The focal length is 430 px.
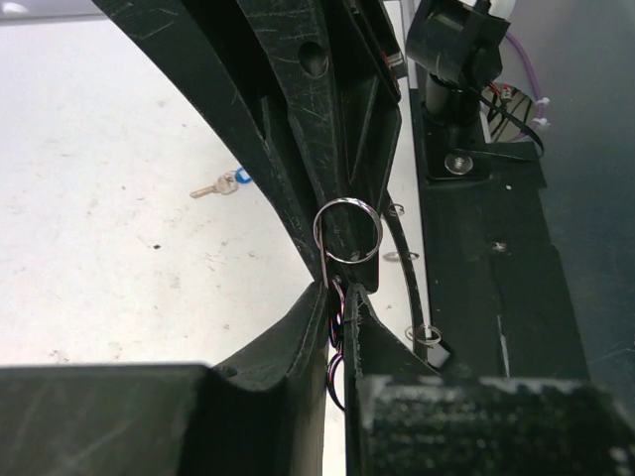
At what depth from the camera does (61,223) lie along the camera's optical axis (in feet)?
1.656

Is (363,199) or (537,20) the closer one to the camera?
(363,199)

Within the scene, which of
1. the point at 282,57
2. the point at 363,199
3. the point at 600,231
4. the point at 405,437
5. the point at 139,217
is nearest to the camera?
the point at 405,437

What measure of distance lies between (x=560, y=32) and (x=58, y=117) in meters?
0.677

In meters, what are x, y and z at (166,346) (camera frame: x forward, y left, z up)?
(0.418, 0.142, -0.103)

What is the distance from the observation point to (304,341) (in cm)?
9.2

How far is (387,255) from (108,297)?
0.938 ft

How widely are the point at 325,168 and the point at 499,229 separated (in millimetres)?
344

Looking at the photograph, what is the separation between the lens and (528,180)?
447mm

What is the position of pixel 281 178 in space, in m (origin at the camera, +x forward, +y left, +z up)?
(0.140, 0.011, 0.019)

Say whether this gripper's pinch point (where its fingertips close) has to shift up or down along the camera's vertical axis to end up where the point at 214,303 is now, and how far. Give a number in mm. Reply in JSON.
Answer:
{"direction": "down", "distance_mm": 46}

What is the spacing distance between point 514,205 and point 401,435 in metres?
0.455

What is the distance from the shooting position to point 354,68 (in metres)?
0.151

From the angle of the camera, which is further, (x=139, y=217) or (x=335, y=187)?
(x=139, y=217)

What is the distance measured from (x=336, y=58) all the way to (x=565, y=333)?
0.344 meters

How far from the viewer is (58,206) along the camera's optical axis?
1.696ft

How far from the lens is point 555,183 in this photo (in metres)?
0.444

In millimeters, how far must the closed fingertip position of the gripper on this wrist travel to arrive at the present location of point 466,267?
297

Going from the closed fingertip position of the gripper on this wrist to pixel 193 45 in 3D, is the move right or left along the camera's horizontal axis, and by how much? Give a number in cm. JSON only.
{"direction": "left", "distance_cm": 4.3}

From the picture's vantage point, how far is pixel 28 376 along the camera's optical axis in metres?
0.035

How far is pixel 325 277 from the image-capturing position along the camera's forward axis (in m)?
0.145

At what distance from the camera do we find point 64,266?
47.6 centimetres

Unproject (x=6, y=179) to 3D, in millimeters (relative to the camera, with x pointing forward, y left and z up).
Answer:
(548, 374, 70)

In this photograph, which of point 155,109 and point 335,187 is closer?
point 335,187

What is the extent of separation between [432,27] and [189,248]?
0.325 m

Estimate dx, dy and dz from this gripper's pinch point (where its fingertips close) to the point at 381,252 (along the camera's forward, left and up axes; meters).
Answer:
(0.285, -0.058, 0.004)

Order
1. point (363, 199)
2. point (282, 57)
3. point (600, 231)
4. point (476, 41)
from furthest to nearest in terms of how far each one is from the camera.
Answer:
point (600, 231) → point (476, 41) → point (363, 199) → point (282, 57)
